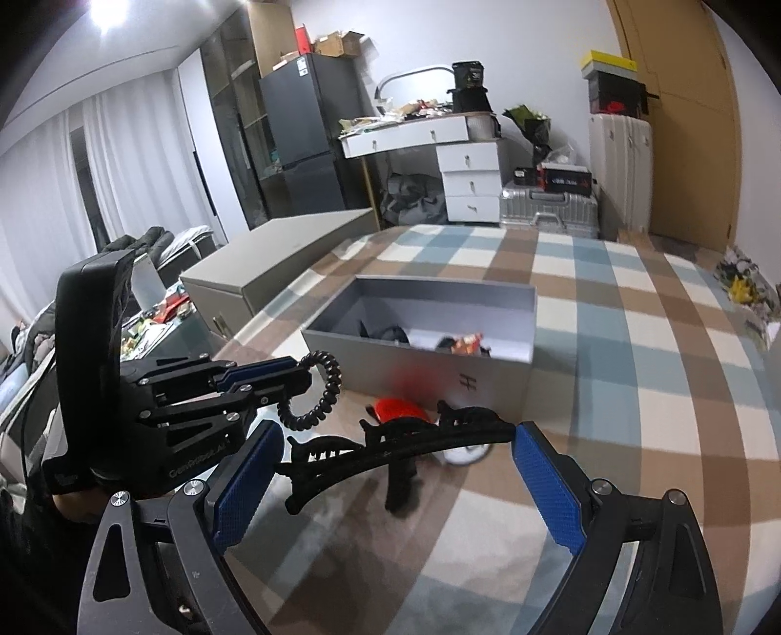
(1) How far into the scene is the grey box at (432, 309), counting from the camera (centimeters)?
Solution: Approximately 29.5 centimeters
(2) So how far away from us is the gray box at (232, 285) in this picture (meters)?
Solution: Approximately 0.439 meters
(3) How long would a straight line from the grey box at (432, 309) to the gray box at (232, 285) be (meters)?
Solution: Approximately 0.348 meters
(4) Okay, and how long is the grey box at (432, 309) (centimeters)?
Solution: Approximately 20.5 centimeters
